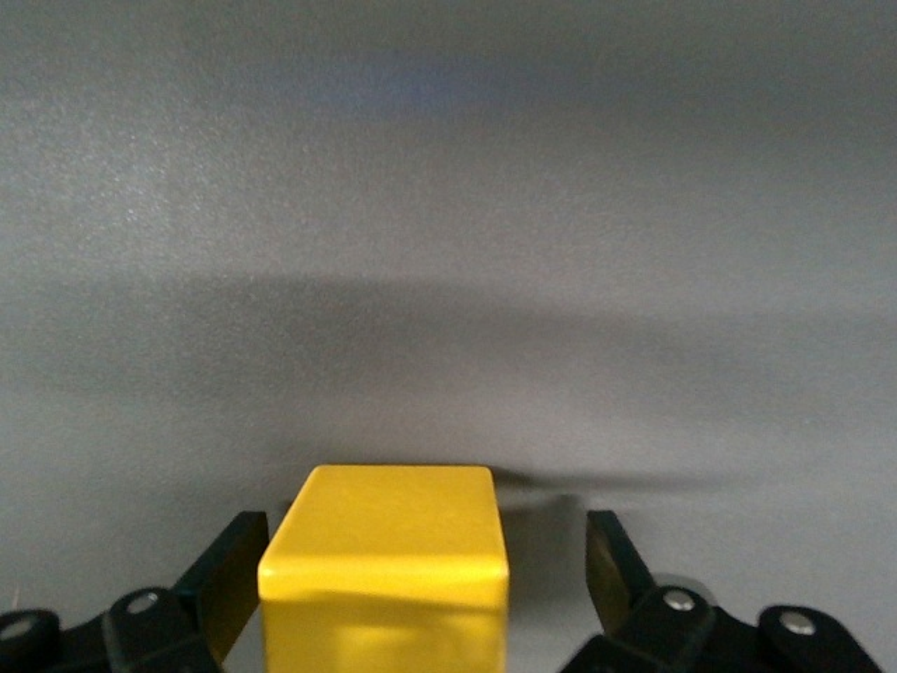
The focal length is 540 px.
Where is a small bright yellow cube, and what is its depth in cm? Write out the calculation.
Location: (384, 567)
Endpoints: (259, 569), (506, 569)
Span in the image = 506 - 259 = 247 px
Actual span ~ 4.6 cm
Depth = focal length * actual span / span in the image = 540 * 4.6 / 247 = 10.1 cm
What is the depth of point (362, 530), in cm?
11.1
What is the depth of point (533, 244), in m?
0.143
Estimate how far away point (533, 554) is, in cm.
15.6
